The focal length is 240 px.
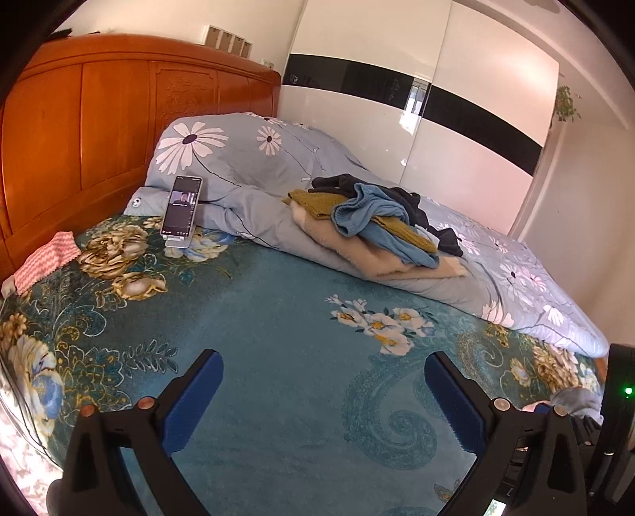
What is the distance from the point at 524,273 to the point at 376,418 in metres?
1.01

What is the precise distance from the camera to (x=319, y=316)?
1.423 feet

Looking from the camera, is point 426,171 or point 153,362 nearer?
point 153,362

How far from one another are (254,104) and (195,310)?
115.1cm

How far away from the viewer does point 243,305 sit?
16.21 inches

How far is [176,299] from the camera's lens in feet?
1.25

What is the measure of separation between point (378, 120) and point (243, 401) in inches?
66.08

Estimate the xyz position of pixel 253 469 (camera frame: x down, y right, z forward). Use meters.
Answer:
(0.215, -0.078, 0.202)

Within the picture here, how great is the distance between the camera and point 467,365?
39.6 cm

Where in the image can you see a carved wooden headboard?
[99,131]

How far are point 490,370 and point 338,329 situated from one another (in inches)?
13.31

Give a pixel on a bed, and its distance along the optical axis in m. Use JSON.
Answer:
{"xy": [277, 317], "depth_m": 0.408}

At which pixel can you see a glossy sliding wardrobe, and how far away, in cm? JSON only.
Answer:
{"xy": [397, 118], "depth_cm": 129.4}

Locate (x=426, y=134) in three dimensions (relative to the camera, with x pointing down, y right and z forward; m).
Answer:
(-0.960, 0.696, 1.295)

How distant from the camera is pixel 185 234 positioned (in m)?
0.47

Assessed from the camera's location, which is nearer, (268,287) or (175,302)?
(175,302)

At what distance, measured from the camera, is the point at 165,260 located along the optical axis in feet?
1.48

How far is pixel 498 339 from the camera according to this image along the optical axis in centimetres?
47.2

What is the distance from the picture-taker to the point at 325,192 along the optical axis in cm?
62.7

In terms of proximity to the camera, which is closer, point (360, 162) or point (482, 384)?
point (482, 384)
